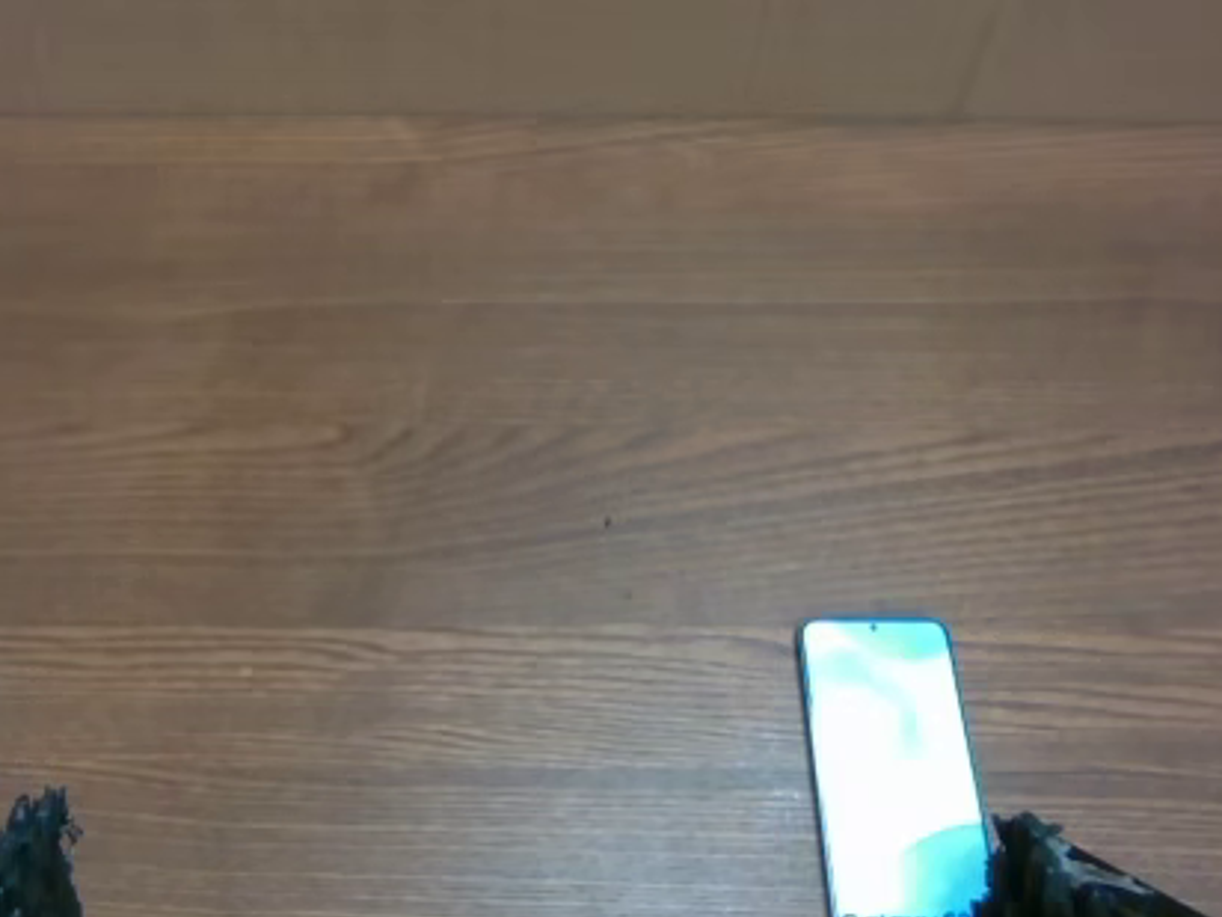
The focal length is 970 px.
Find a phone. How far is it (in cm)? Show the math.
Position in the image: (897, 781)
Edge pixels: (816, 797), (975, 778)
Size in pixels = √((975 - 816)² + (797 - 778)²) = 160 px
Actual size ≈ 7.7 cm
Distance from the camera = focal length × actual size / size in pixels = 970 × 7.7 / 160 = 46.7 cm
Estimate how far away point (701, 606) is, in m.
0.499
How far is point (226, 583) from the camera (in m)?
0.503
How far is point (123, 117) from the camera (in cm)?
66.2
